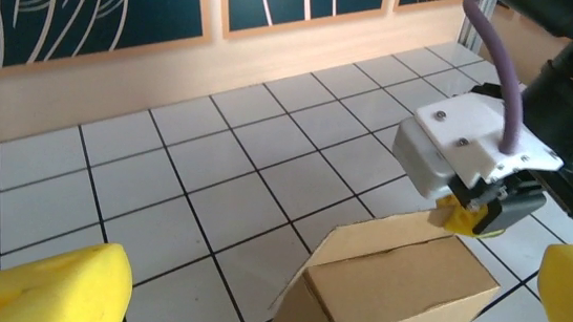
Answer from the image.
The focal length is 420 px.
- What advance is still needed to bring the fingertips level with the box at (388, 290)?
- 118 millimetres.
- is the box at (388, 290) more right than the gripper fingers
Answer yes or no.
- Yes.
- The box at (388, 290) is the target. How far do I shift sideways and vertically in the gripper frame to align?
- Right 37 millimetres, then down 146 millimetres.
